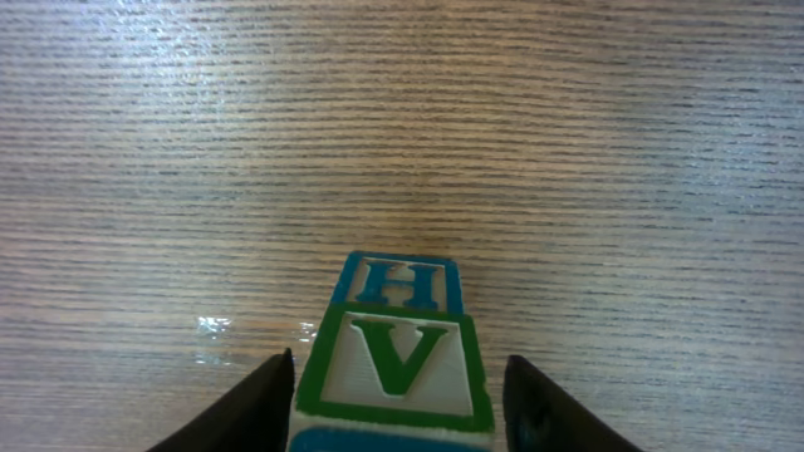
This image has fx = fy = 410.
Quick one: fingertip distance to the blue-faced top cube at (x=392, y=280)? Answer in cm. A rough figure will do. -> 2 centimetres
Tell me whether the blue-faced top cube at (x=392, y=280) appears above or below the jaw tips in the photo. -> above
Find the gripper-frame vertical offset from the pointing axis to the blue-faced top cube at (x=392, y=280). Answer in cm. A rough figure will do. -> up by 2 centimetres
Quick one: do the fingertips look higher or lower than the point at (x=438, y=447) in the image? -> higher
